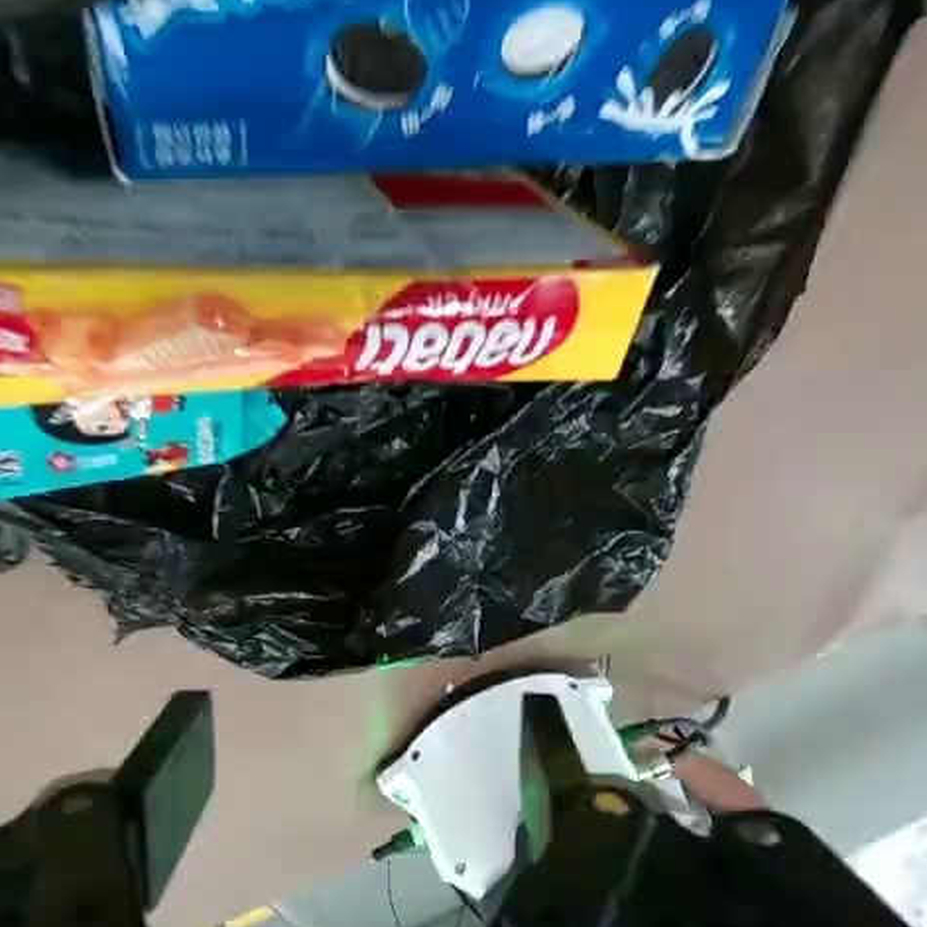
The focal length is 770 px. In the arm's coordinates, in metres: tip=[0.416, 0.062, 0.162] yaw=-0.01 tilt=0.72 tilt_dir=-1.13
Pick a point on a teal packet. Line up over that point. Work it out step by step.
Teal packet: pixel (54, 449)
Going straight down, the gripper lands at: (225, 315)
Gap right in the image ≈ -0.064 m
Gap up in the image ≈ -0.014 m
Image right, in the arm's axes = (cos(yaw), sin(yaw)) = (cos(-0.01), sin(-0.01)) = (1.000, -0.010)
Image up, in the arm's axes = (-sin(yaw), cos(yaw)) = (0.010, 1.000)
Move = gap right × image right + gap up × image up = -0.064 × (1.000, -0.010) + (-0.014) × (0.010, 1.000) = (-0.064, -0.013) m
New position = tip + move = (0.416, 0.062) + (-0.064, -0.013) = (0.352, 0.049) m
Distance to move = √((-0.064)² + (-0.013)²) = 0.065 m
Lined up before moving (within 0.02 m)? 0.065 ≥ 0.02, so no
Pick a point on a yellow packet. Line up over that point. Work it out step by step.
Yellow packet: pixel (213, 319)
Going straight down, the gripper lands at: (225, 315)
Gap right in the image ≈ -0.010 m
Gap up in the image ≈ 0.057 m
Image right, in the arm's axes = (cos(yaw), sin(yaw)) = (cos(-0.01), sin(-0.01)) = (1.000, -0.010)
Image up, in the arm's axes = (-sin(yaw), cos(yaw)) = (0.010, 1.000)
Move = gap right × image right + gap up × image up = -0.010 × (1.000, -0.010) + 0.057 × (0.010, 1.000) = (-0.009, 0.057) m
New position = tip + move = (0.416, 0.062) + (-0.009, 0.057) = (0.407, 0.119) m
Distance to move = √((-0.009)² + 0.057²) = 0.058 m
Lined up before moving (within 0.02 m)? 0.058 ≥ 0.02, so no
